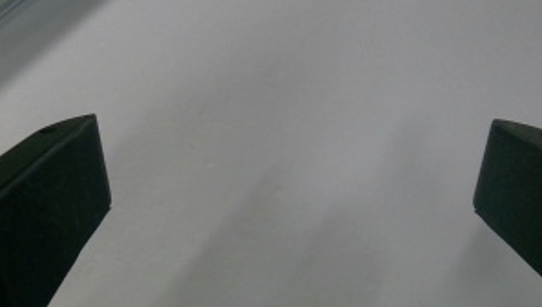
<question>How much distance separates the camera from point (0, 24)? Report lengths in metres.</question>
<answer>0.195 m.</answer>
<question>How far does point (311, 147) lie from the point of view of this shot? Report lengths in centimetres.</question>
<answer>14.5 cm.</answer>
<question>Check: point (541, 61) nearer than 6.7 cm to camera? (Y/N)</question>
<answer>N.</answer>
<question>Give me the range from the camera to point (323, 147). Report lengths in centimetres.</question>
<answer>14.4 cm.</answer>
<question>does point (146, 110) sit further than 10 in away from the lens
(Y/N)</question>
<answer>N.</answer>
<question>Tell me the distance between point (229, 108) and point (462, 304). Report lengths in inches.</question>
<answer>4.1 in.</answer>
